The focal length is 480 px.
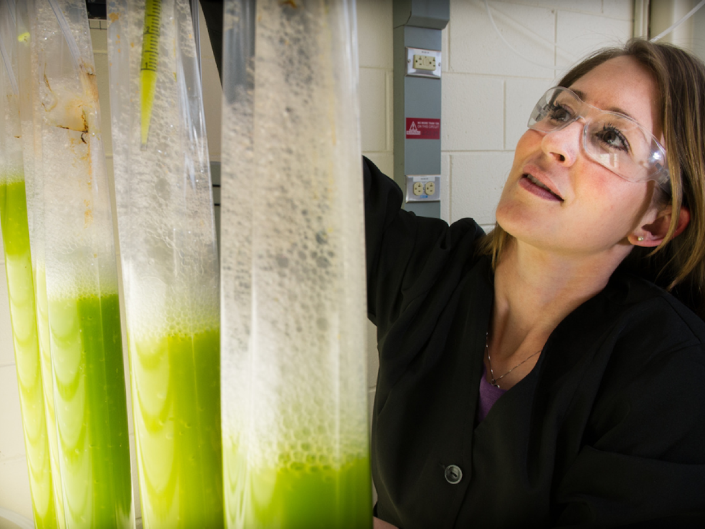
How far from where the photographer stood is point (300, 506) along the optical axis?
0.27 meters

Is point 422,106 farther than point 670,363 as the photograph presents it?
Yes

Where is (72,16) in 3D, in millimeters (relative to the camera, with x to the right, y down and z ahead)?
(-261, -231, 451)

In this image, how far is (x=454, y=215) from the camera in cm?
170

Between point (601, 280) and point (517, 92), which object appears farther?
point (517, 92)

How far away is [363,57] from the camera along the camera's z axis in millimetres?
1460

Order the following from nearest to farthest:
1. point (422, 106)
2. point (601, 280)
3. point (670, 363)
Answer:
1. point (670, 363)
2. point (601, 280)
3. point (422, 106)

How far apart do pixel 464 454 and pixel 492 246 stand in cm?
44

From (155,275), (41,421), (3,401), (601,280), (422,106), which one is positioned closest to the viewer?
(155,275)

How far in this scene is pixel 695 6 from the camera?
1822 millimetres

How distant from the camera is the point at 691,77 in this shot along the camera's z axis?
84cm

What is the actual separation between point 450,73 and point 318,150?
1519mm

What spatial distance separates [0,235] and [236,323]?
115 cm

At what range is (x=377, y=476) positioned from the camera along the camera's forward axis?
1.00 metres

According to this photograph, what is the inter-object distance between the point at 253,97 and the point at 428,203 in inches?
53.2

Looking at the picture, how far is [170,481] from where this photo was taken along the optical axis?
363mm

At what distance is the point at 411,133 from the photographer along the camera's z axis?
4.88ft

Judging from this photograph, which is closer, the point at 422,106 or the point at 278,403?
the point at 278,403

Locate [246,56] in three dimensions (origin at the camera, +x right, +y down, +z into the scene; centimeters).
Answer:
(-6, -11, 26)

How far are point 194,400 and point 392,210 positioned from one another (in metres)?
0.75

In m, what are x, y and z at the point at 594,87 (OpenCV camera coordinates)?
(0.43, -0.32, 0.86)

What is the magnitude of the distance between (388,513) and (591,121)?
87 cm

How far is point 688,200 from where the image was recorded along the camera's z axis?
89 centimetres
